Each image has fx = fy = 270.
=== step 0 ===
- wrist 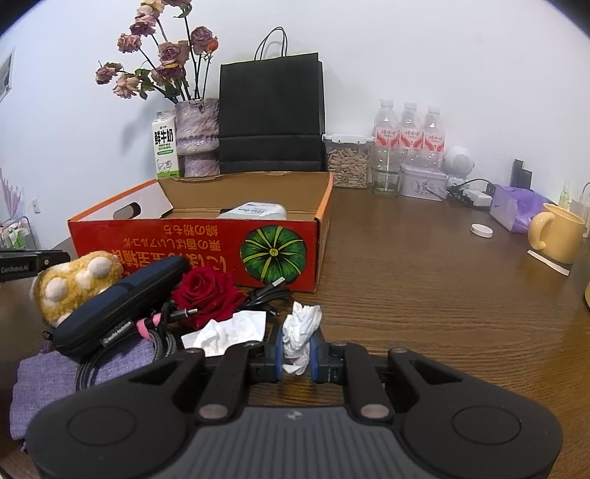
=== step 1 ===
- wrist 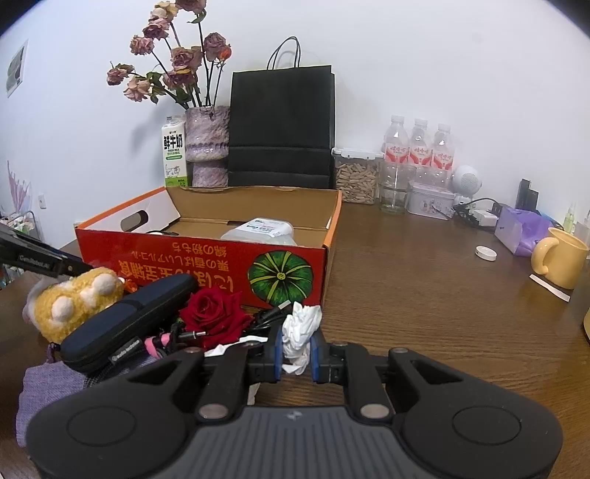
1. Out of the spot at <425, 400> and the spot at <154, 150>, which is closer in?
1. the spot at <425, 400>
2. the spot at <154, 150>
1
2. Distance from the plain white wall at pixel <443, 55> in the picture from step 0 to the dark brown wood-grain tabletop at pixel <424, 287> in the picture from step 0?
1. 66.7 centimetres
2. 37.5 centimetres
1
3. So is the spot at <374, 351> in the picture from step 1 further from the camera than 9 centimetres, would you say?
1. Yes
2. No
1
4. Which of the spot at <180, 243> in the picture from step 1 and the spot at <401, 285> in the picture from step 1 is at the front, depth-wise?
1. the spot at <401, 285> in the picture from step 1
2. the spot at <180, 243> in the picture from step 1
2
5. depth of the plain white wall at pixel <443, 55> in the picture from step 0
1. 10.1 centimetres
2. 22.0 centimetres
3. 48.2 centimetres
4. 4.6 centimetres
3
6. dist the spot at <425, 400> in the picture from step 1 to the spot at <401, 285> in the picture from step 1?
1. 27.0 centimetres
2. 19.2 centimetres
1
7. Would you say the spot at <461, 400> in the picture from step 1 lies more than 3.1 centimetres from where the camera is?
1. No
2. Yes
2
